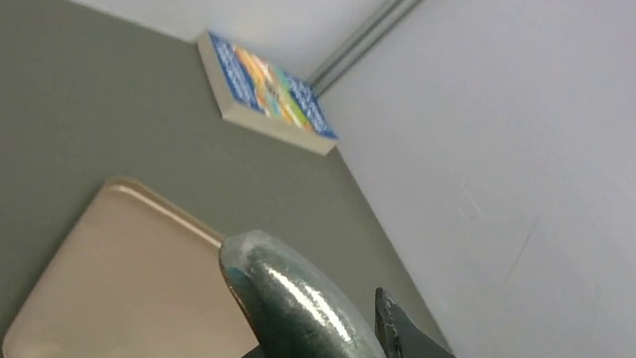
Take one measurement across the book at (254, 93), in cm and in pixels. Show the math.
Real size ≈ 20.9 cm
Endpoints: (205, 69), (334, 133)
Size in pixels = √((334 − 205)² + (133 − 69)²) = 144 px
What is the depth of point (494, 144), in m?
0.655
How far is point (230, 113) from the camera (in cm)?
54.0
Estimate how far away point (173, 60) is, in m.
0.526
